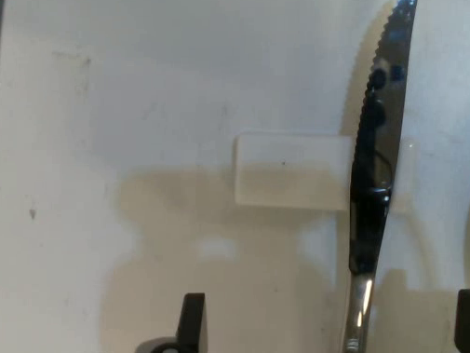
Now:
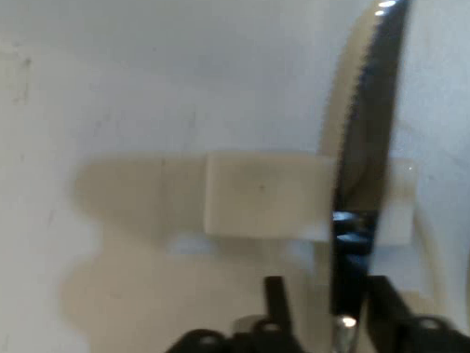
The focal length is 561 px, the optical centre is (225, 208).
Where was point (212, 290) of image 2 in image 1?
[242, 253]
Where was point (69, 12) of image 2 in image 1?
[123, 19]
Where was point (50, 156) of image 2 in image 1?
[106, 140]
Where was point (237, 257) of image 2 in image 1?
[264, 225]
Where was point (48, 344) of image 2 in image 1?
[103, 300]
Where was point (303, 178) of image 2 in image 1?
[320, 156]
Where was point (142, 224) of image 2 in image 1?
[183, 198]
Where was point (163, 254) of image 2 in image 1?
[200, 223]
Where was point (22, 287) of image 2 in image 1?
[82, 251]
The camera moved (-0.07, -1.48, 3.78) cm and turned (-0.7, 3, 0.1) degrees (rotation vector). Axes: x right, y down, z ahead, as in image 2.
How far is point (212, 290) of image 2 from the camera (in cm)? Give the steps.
Match in image 1: (242, 253)
Lens distortion: small
With the camera's turn undone = (242, 253) rotated by (0.7, -3, -0.1) degrees = (213, 246)
Disparity in y = 246 - 290 = -44 px
Pixels from centre = 246 - 208 = 38 px
Depth = (focal length * move down - pixels from centre * move ahead) / disparity = (561 * (-1.48) - 38 * 3.78) / (-44) = (-830.28 - 143.64) / (-44) = -973.92 / (-44) = 22.1 cm
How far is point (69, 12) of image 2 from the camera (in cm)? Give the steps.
Match in image 1: (123, 19)
Lens distortion: small
With the camera's turn undone = (123, 19) rotated by (0.7, -3, -0.1) degrees = (91, 9)
Disparity in x = 91 - 69 = 22 px
Pixels from centre = 91 - 225 = -134 px
Depth = (focal length * move right - pixels from centre * move ahead) / disparity = (561 * (-0.07) - (-134) * 3.78) / 22 = (-39.27 - (-506.52)) / 22 = 467.25 / 22 = 21.2 cm
